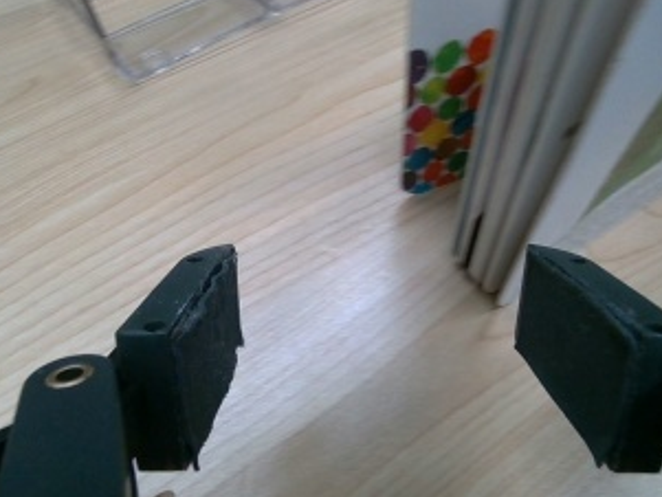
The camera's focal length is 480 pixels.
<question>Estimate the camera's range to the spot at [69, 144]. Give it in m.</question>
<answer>0.202</answer>
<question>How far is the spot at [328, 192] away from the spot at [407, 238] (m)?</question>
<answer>0.035</answer>
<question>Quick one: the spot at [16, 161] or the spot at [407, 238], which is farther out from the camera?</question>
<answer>spot at [16, 161]</answer>
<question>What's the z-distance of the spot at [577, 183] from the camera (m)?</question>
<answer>0.113</answer>
